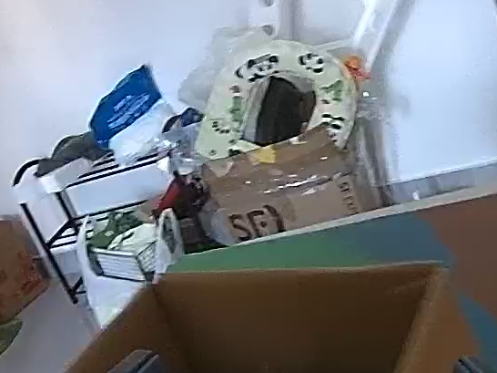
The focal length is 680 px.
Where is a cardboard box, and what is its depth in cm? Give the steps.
Location: (295, 183)
Edges: (220, 208), (354, 165)
Apparent span = sqrt((354 - 220)**2 + (208 - 165)**2) = 141 px
Physical span ~ 38.9 cm
Depth = focal length * physical span / apparent span = 680 * 38.9 / 141 = 187.6 cm
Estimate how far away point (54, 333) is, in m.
2.182
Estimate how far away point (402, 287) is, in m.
0.280
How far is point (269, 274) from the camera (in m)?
0.310
